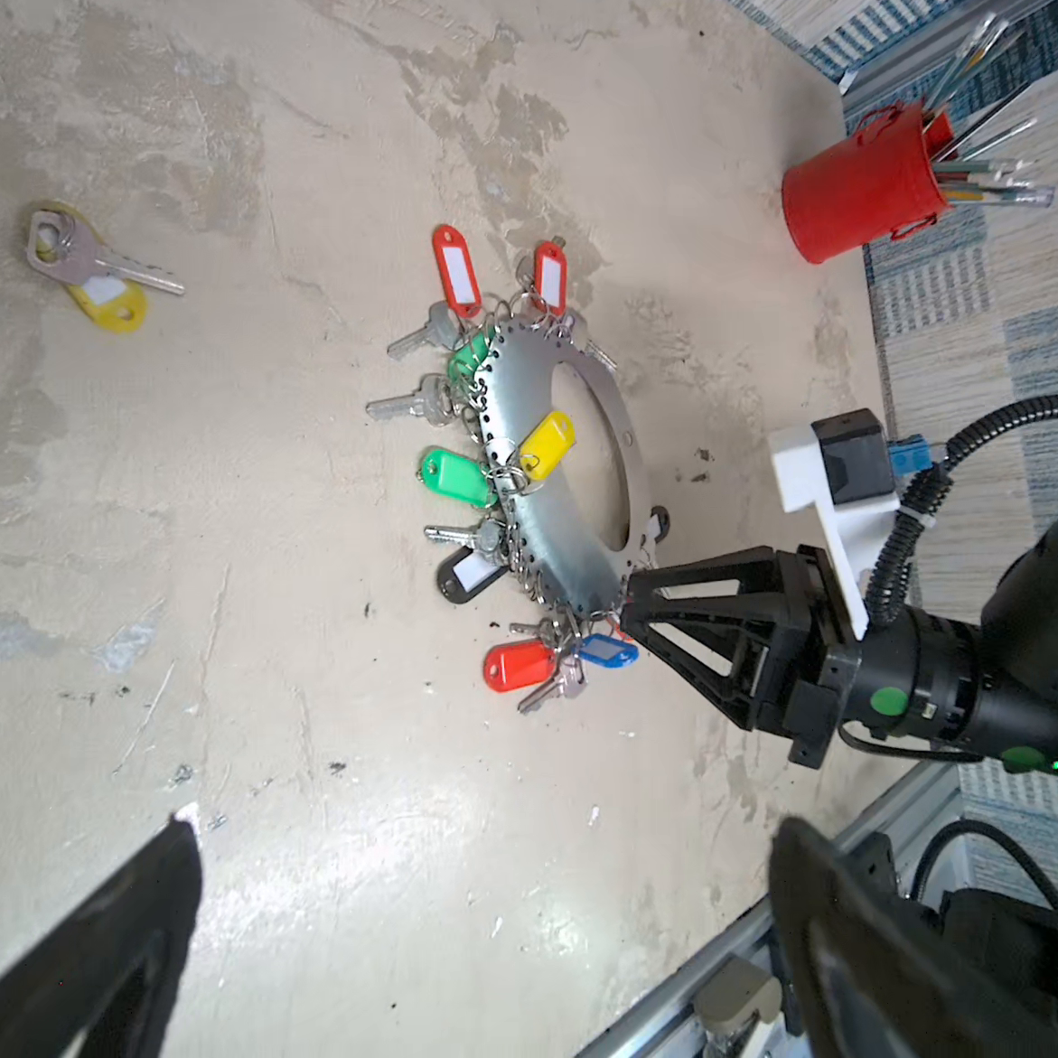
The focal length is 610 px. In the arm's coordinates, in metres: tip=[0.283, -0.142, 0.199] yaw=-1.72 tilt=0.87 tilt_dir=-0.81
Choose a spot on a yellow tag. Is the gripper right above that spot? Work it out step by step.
Yellow tag: pixel (551, 438)
Going straight down, the gripper lands at: (203, 710)
Offset right in the picture ≈ 0.172 m
Offset up in the picture ≈ 0.127 m
Picture right, in the arm's axes = (cos(yaw), sin(yaw)) = (cos(-1.72), sin(-1.72)) = (-0.149, -0.989)
Picture up, in the arm's axes = (-sin(yaw), cos(yaw)) = (0.989, -0.149)
Move = offset right × picture right + offset up × picture up = 0.172 × (-0.149, -0.989) + 0.127 × (0.989, -0.149) = (0.100, -0.189) m
Target = tip + move = (0.283, -0.142) + (0.100, -0.189) = (0.383, -0.331) m
Distance to move = √(0.100² + (-0.189)²) = 0.214 m
Lined up (within 0.02 m)? 0.214 ≥ 0.02, so no
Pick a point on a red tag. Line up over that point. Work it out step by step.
Red tag: pixel (449, 242)
Going straight down, the gripper lands at: (203, 710)
Offset right in the picture ≈ 0.108 m
Offset up in the picture ≈ 0.224 m
Picture right, in the arm's axes = (cos(yaw), sin(yaw)) = (cos(-1.72), sin(-1.72)) = (-0.149, -0.989)
Picture up, in the arm's axes = (-sin(yaw), cos(yaw)) = (0.989, -0.149)
Move = offset right × picture right + offset up × picture up = 0.108 × (-0.149, -0.989) + 0.224 × (0.989, -0.149) = (0.205, -0.140) m
Target = tip + move = (0.283, -0.142) + (0.205, -0.140) = (0.488, -0.282) m
Distance to move = √(0.205² + (-0.140)²) = 0.248 m
Lined up to begin with (within 0.02 m)? 0.248 ≥ 0.02, so no
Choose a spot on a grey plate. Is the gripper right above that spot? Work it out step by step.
Grey plate: pixel (557, 547)
Going straight down, the gripper lands at: (203, 710)
Offset right in the picture ≈ 0.185 m
Offset up in the picture ≈ 0.069 m
Picture right, in the arm's axes = (cos(yaw), sin(yaw)) = (cos(-1.72), sin(-1.72)) = (-0.149, -0.989)
Picture up, in the arm's axes = (-sin(yaw), cos(yaw)) = (0.989, -0.149)
Move = offset right × picture right + offset up × picture up = 0.185 × (-0.149, -0.989) + 0.069 × (0.989, -0.149) = (0.041, -0.193) m
Target = tip + move = (0.283, -0.142) + (0.041, -0.193) = (0.324, -0.335) m
Distance to move = √(0.041² + (-0.193)²) = 0.197 m
Lined up (within 0.02 m)? 0.197 ≥ 0.02, so no
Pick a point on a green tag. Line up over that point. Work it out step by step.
Green tag: pixel (455, 476)
Going straight down, the gripper lands at: (203, 710)
Offset right in the picture ≈ 0.112 m
Offset up in the picture ≈ 0.101 m
Picture right, in the arm's axes = (cos(yaw), sin(yaw)) = (cos(-1.72), sin(-1.72)) = (-0.149, -0.989)
Picture up, in the arm's axes = (-sin(yaw), cos(yaw)) = (0.989, -0.149)
Move = offset right × picture right + offset up × picture up = 0.112 × (-0.149, -0.989) + 0.101 × (0.989, -0.149) = (0.083, -0.126) m
Target = tip + move = (0.283, -0.142) + (0.083, -0.126) = (0.366, -0.268) m
Distance to move = √(0.083² + (-0.126)²) = 0.151 m
Lined up to begin with (within 0.02 m)? 0.151 ≥ 0.02, so no
